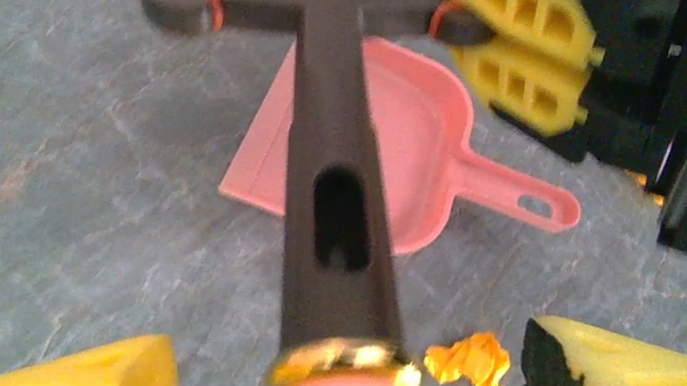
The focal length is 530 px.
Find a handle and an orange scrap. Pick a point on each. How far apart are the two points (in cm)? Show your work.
Handle: at (490, 184), depth: about 32.5 cm
Orange scrap: at (478, 358), depth: about 29.5 cm
Offset across the image: about 9.8 cm
Depth offset = 32.5 - 29.5 = 3.0 cm
Straight-line distance = sqrt(offset across the image^2 + depth offset^2) = sqrt(9.8^2 + 3.0^2) = 10.2 cm
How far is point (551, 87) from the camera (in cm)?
15.8
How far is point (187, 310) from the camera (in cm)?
27.0
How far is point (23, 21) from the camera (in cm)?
29.6
